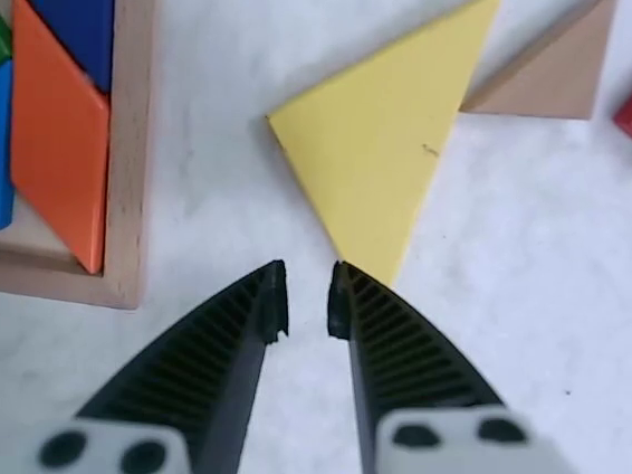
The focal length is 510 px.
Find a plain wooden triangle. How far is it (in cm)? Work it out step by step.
Location: (559, 66)
Endpoints: (534, 39), (592, 108)
Size in the image = sqrt((592 - 534)^2 + (108 - 39)^2) = 90 px
Actual size ≈ 2.3 cm
Depth = focal length * actual size / size in the image = 510 * 2.3 / 90 = 13.0 cm
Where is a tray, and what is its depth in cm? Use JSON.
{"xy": [135, 105], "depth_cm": 13.9}
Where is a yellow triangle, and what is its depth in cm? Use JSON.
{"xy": [386, 150], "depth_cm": 13.5}
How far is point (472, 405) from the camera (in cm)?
7.8
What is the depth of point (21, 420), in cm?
16.9
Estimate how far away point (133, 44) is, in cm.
13.3
